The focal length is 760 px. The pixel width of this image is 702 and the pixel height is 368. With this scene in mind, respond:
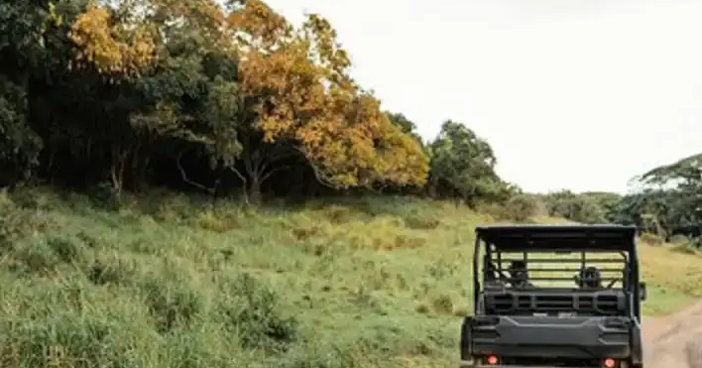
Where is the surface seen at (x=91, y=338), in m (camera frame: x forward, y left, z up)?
(6.17, 2.09, -1.25)

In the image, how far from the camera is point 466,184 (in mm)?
48857

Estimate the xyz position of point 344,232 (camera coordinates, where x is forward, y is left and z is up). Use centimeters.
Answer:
(3002, 25, -192)

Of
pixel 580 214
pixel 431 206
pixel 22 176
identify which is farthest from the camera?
pixel 580 214

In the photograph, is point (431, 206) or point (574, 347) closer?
point (574, 347)

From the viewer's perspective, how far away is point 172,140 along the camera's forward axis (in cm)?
3135

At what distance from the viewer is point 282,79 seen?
30246 mm

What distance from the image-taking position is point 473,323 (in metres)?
8.35

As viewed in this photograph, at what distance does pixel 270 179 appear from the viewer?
40.9 metres

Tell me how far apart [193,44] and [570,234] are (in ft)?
67.0

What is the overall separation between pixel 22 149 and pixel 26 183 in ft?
8.77

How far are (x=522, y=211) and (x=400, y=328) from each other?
36970 mm

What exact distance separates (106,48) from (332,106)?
10926mm

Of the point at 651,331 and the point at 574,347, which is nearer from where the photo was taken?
the point at 574,347

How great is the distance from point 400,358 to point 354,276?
8630 mm

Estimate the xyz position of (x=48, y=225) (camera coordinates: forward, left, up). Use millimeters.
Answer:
(16814, 6603, -913)

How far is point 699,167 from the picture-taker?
67044 mm

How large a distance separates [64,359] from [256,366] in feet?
9.64

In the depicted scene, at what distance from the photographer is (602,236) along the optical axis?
9.75 metres

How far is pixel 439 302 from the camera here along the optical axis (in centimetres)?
1897

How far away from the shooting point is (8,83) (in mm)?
21282

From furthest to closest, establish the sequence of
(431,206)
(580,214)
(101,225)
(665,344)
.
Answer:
(580,214), (431,206), (101,225), (665,344)

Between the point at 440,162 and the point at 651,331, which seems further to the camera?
the point at 440,162
